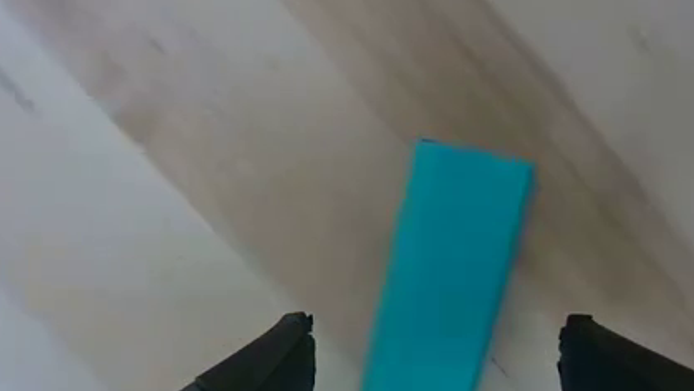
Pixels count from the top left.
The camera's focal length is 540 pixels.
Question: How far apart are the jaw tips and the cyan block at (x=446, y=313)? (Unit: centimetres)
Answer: 0.5 cm

